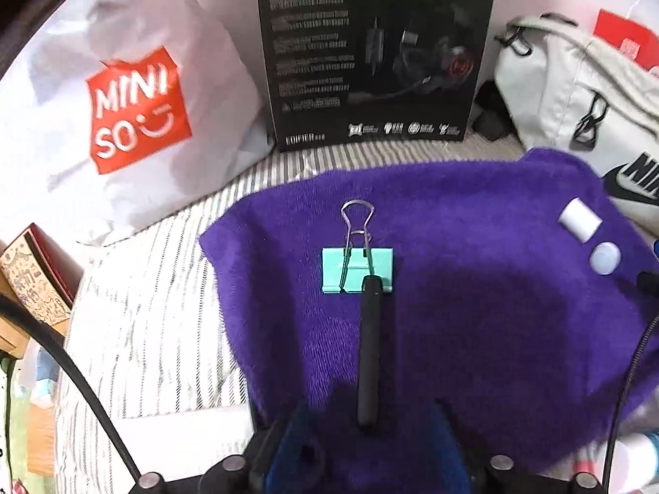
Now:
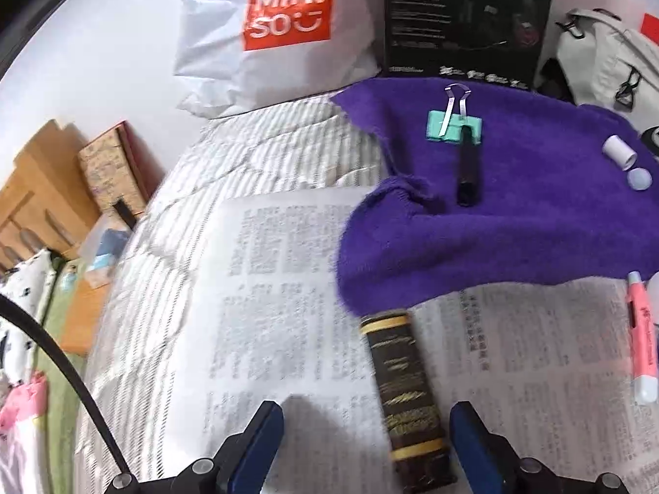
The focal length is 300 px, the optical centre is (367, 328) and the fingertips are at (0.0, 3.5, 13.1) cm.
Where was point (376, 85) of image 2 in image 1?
[252, 206]
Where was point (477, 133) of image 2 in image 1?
[387, 274]
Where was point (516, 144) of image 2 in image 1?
[445, 263]
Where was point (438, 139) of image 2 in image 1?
[337, 291]
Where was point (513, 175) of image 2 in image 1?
[441, 348]
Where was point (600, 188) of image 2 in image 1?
[557, 303]
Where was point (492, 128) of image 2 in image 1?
[412, 240]
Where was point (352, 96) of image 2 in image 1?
[220, 242]
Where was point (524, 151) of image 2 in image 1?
[455, 276]
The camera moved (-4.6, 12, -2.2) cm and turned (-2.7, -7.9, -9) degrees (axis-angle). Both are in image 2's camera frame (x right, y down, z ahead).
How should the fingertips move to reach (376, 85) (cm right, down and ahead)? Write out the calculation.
Same point in image 1: (252, 206)
Lens distortion: too large to triangulate
Depth by eye ≈ 20.4 cm
Right of the camera ≈ 0.8 cm
Down from the camera ≈ -21.9 cm
Offset = (right, down, depth) − fingertips = (0.8, -21.9, 20.4) − (0.0, 3.5, 13.1) = (0.8, -25.4, 7.3) cm
Would closing now pinch that exact spot? no
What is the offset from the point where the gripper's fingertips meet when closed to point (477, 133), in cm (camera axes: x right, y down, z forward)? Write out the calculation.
Same point in image 1: (387, 274)
Lens distortion: too large to triangulate
Depth by eye ≈ 19.2 cm
Right of the camera ≈ 8.8 cm
Down from the camera ≈ -15.8 cm
Offset = (right, down, depth) − fingertips = (8.8, -15.8, 19.2) − (0.0, 3.5, 13.1) = (8.8, -19.3, 6.1) cm
Would closing now pinch that exact spot? no
